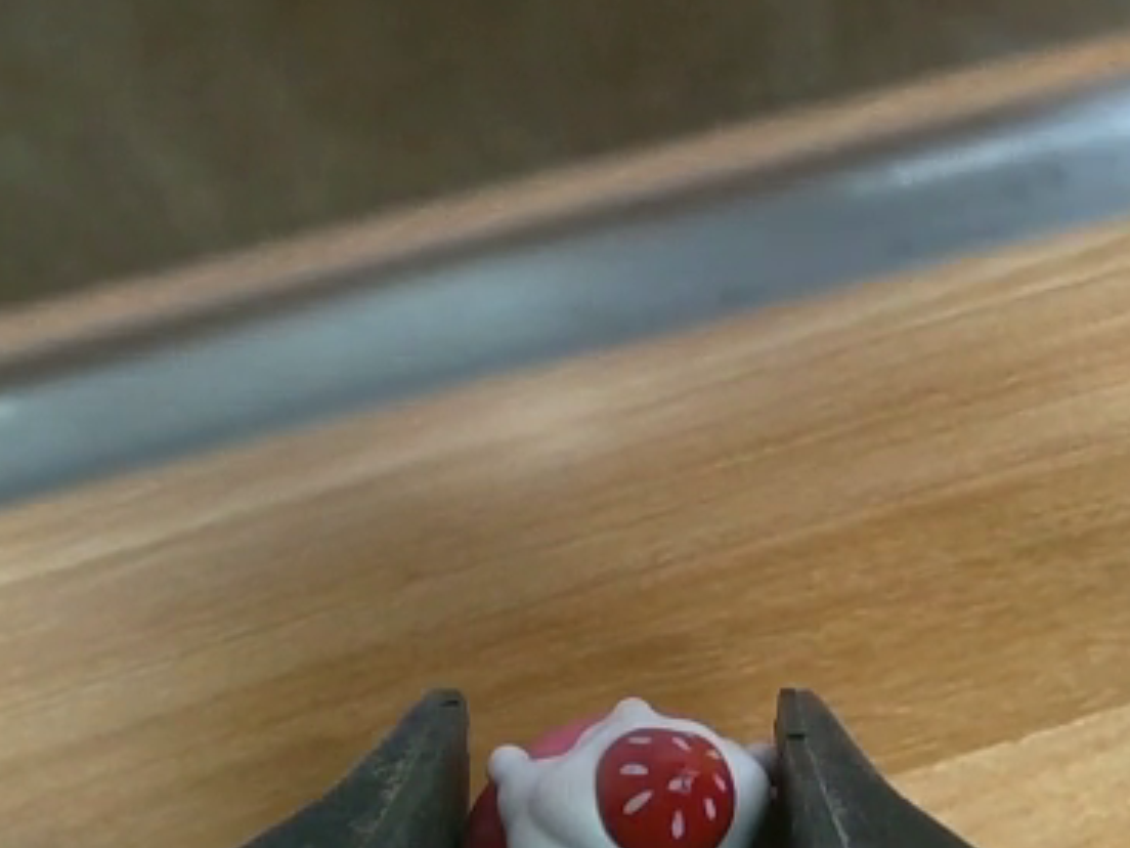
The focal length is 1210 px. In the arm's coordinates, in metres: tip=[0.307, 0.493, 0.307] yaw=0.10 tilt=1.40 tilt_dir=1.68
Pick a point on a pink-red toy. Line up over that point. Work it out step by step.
Pink-red toy: at (615, 812)
Spot straight below the gripper: (649, 807)
Gap right in the picture ≈ 0.002 m
Gap up in the picture ≈ -0.020 m
Picture right, in the arm's axes = (cos(yaw), sin(yaw)) = (cos(0.10), sin(0.10)) = (0.995, 0.100)
Picture up, in the arm's axes = (-sin(yaw), cos(yaw)) = (-0.100, 0.995)
Move = gap right × picture right + gap up × picture up = 0.002 × (0.995, 0.100) + (-0.020) × (-0.100, 0.995) = (0.004, -0.020) m
Goal = tip + move = (0.307, 0.493) + (0.004, -0.020) = (0.311, 0.473) m
Distance to move = √(0.004² + (-0.020)²) = 0.02040 m
Lined up to begin with (within 0.02 m)? 0.02040 ≥ 0.02, so no
